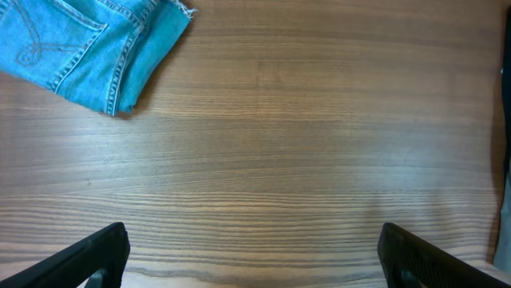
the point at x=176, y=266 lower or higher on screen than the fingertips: lower
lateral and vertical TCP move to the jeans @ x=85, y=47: left by 22.8 cm, then up by 3.7 cm
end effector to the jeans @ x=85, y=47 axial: 29.3 cm
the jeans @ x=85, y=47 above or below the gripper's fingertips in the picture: above
